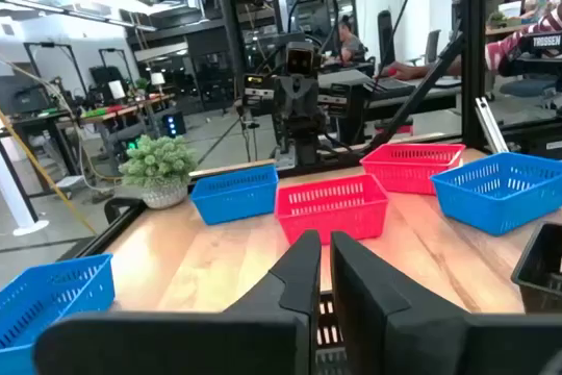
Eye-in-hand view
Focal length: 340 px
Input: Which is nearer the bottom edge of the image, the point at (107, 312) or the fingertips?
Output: the point at (107, 312)
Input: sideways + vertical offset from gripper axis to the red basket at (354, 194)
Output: 3.5 inches to the right; 5.2 inches down
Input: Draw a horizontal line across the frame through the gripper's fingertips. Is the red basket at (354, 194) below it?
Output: no
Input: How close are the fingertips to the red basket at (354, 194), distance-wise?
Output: 17.2 inches
